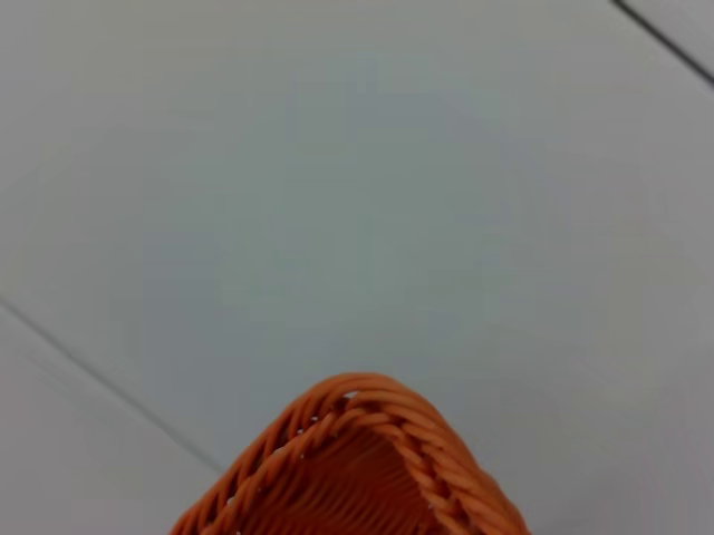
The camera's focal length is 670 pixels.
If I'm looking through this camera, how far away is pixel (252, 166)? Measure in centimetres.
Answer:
36.3cm from the camera.
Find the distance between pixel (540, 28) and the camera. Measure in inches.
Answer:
Looks like 12.9in.
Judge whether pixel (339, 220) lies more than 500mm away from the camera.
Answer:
No
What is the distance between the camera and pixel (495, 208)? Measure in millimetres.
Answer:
354mm.
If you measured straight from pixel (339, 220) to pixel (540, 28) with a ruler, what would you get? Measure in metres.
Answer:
The distance is about 0.136m.
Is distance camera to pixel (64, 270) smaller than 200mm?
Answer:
No
